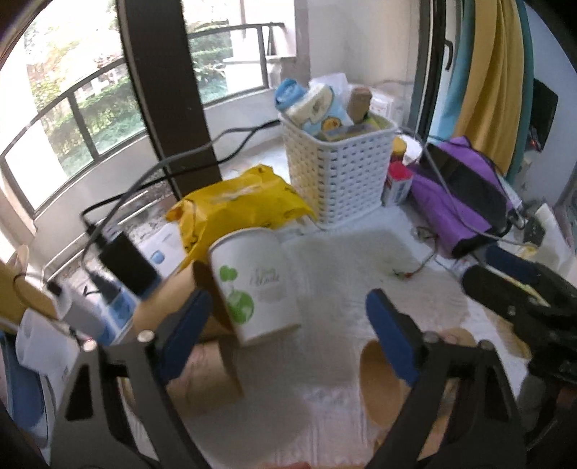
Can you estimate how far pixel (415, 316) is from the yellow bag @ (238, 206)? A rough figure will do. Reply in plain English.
Somewhere around 0.20 m.
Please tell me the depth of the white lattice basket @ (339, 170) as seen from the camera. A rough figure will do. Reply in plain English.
That's 0.19 m.
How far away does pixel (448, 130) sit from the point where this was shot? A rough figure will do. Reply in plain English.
About 0.73 m from the camera.
